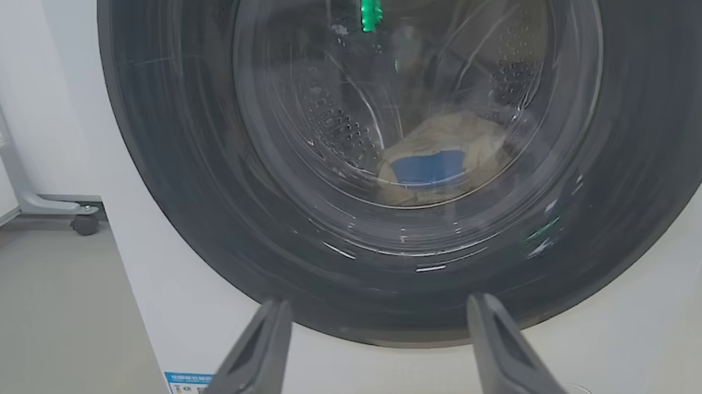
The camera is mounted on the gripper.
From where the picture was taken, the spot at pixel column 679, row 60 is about 0.322 m away.
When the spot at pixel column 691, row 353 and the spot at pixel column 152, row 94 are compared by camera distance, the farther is the spot at pixel column 691, row 353.
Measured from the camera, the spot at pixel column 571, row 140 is 0.390 m away.
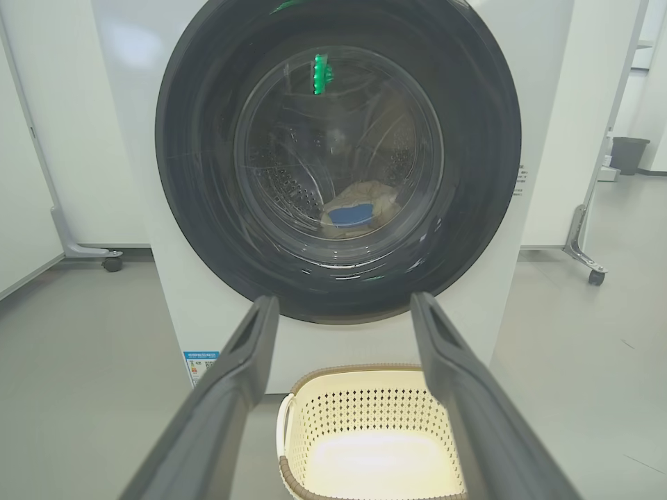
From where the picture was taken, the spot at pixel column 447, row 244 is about 0.486 m away.
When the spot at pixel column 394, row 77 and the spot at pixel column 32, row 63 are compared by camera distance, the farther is the spot at pixel column 32, row 63.
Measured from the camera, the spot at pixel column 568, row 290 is 1.074 m away.
